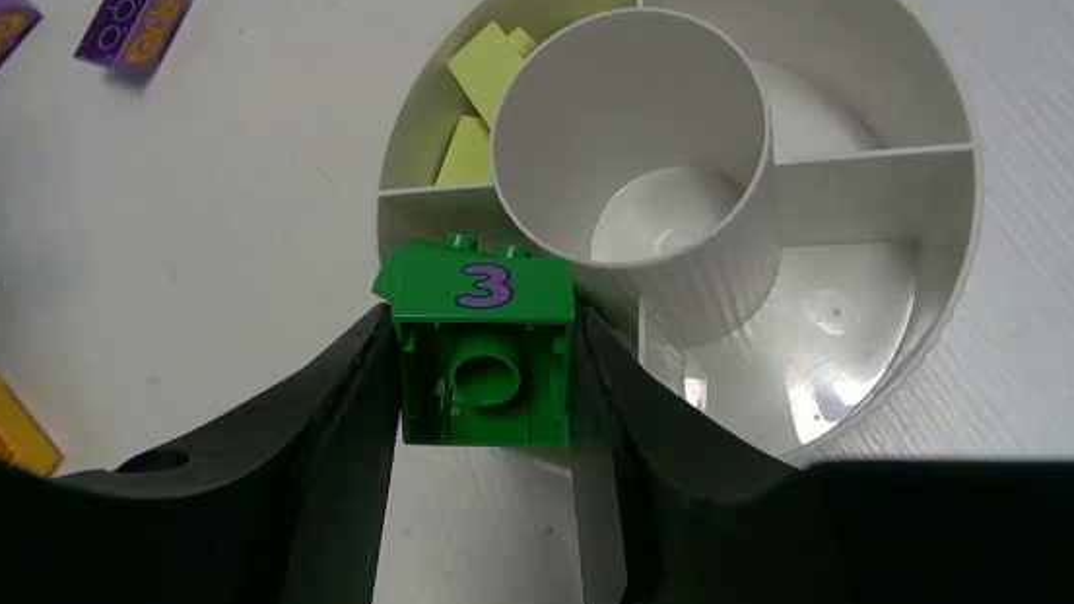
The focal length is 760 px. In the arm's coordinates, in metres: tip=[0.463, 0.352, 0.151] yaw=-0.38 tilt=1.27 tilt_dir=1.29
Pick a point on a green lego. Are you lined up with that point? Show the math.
Green lego: at (482, 321)
Where the gripper would land if lowered vertically: (487, 324)
Gap right in the picture ≈ 0.004 m
Gap up in the picture ≈ -0.003 m
Picture right, in the arm's axes = (cos(yaw), sin(yaw)) = (cos(-0.38), sin(-0.38)) = (0.929, -0.371)
Picture up, in the arm's axes = (-sin(yaw), cos(yaw)) = (0.371, 0.929)
Move = gap right × picture right + gap up × picture up = 0.004 × (0.929, -0.371) + (-0.003) × (0.371, 0.929) = (0.003, -0.004) m
New position = tip + move = (0.463, 0.352) + (0.003, -0.004) = (0.466, 0.348) m
Distance to move = √(0.003² + (-0.004)²) = 0.005 m
Lined up (within 0.02 m)? 0.005 < 0.02, so yes
